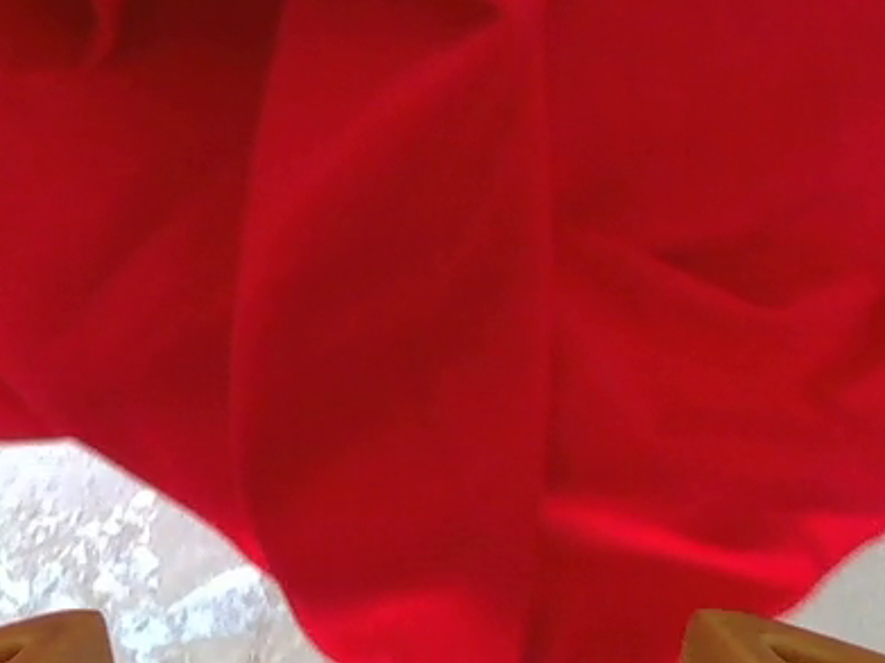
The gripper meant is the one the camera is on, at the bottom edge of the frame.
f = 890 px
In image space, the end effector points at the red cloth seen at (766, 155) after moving up.
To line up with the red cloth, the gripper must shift right.
